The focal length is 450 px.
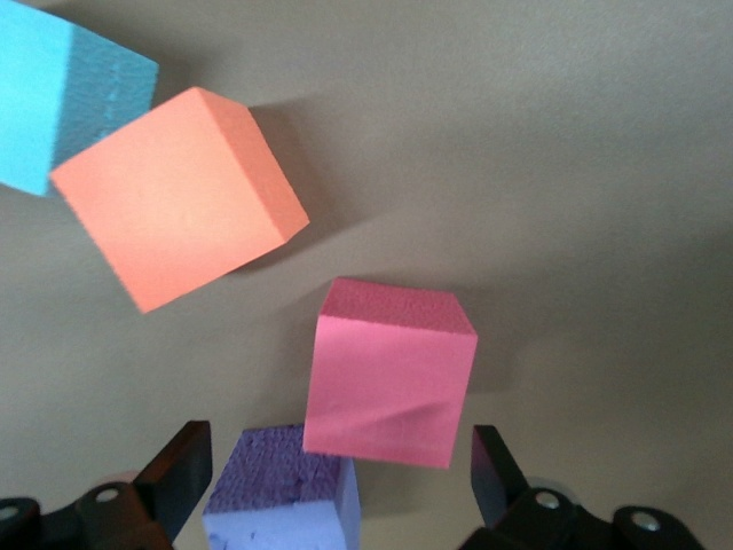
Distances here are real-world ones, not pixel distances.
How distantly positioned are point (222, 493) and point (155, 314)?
0.095 meters

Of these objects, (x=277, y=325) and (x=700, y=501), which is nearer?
(x=277, y=325)

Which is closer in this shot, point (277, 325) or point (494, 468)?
point (494, 468)

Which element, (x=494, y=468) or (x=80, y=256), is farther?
(x=80, y=256)

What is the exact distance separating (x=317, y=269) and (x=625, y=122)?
0.158 m

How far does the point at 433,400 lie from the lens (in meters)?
0.171

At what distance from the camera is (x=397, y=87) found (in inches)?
7.79

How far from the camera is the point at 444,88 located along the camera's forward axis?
19.8cm

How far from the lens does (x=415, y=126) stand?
0.202m

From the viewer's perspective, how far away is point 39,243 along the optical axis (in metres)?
0.219

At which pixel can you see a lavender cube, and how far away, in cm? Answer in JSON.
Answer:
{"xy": [282, 495], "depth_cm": 19.1}

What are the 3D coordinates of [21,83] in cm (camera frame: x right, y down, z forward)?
(-11.4, -6.4, 14.4)

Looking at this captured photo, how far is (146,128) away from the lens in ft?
0.484

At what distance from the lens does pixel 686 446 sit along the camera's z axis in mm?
242

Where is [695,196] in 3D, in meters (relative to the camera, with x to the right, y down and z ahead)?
(0.154, -0.039, 0.208)

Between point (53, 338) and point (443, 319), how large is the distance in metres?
0.204

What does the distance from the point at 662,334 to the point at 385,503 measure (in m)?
0.176

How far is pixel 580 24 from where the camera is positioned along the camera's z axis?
0.190m
